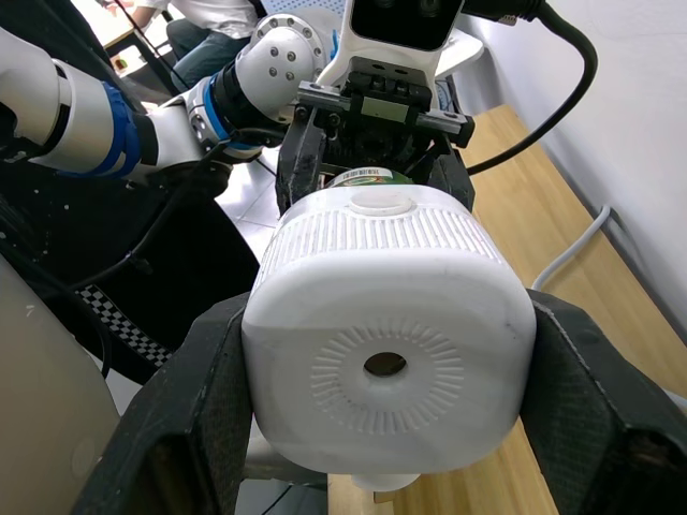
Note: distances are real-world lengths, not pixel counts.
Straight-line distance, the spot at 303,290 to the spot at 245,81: 0.268 meters.
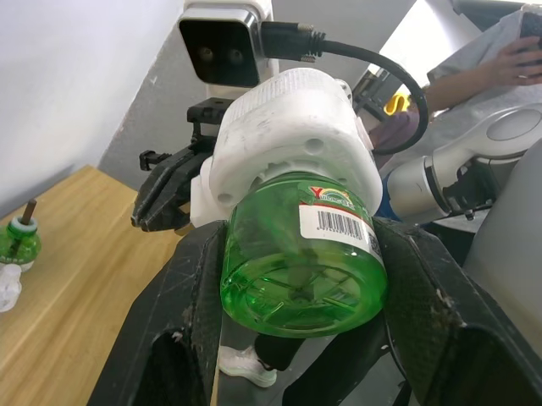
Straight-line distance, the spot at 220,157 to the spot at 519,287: 0.213 meters.
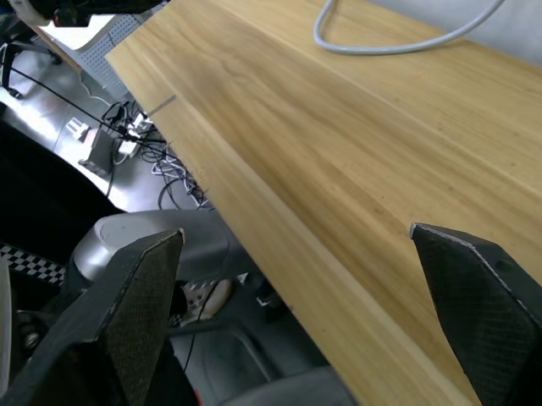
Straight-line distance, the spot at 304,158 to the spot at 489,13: 0.203 meters.
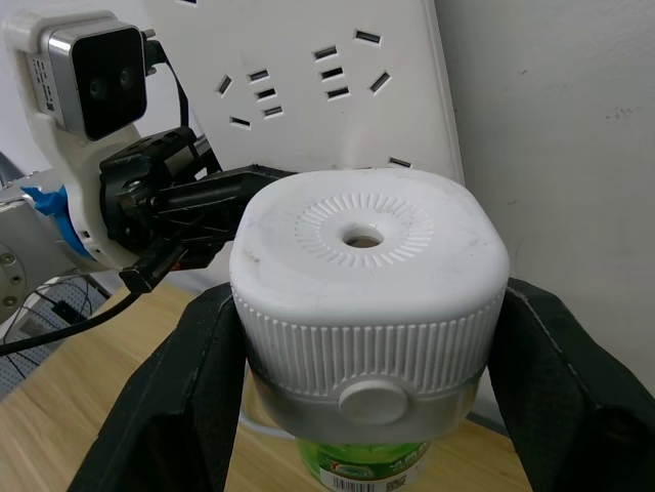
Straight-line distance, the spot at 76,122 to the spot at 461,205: 0.135 meters.
